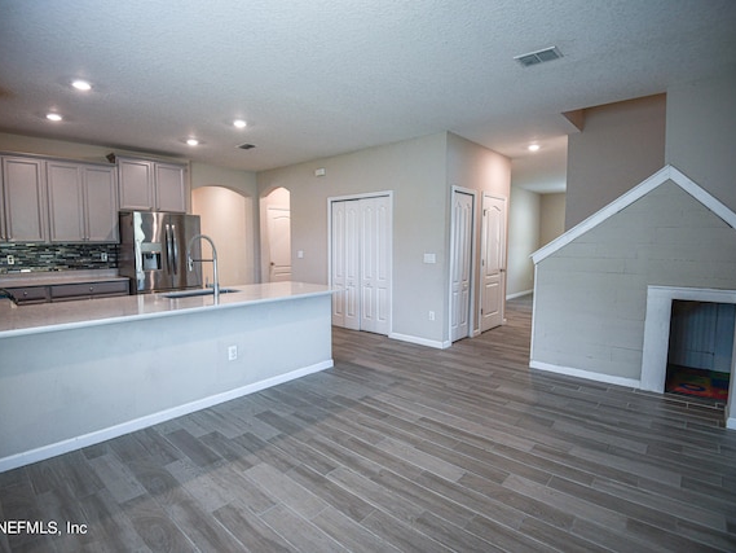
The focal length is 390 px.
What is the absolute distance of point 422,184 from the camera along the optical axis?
16.7 feet

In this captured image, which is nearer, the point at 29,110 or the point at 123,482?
the point at 123,482

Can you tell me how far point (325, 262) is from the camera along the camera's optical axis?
6.36 m

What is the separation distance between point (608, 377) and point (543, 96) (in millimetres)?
2791

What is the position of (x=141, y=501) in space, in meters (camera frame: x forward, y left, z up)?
(2.04, 1.20, -1.19)

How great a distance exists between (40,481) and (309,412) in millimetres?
1702

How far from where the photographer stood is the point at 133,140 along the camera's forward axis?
503cm

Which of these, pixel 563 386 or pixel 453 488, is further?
pixel 563 386

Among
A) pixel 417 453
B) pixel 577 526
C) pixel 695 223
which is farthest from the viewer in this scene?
pixel 695 223

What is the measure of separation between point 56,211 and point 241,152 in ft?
8.04

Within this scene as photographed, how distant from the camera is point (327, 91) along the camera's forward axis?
3.51 m

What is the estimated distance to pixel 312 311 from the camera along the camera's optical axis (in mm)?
4076

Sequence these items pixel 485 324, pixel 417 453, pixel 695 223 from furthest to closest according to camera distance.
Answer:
pixel 485 324
pixel 695 223
pixel 417 453

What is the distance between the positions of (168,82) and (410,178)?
3.00 metres

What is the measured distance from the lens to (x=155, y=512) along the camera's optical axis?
6.45 feet

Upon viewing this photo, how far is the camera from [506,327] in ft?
21.0

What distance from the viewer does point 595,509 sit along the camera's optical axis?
205 centimetres

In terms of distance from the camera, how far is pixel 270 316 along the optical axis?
368cm

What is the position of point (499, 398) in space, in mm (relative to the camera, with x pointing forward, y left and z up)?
(3500, -1172, -1082)

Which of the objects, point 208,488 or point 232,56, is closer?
point 208,488

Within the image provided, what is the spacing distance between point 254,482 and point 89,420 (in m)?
1.31

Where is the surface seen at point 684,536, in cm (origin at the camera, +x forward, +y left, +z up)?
(187, -149, -122)

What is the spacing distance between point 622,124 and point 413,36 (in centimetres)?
330
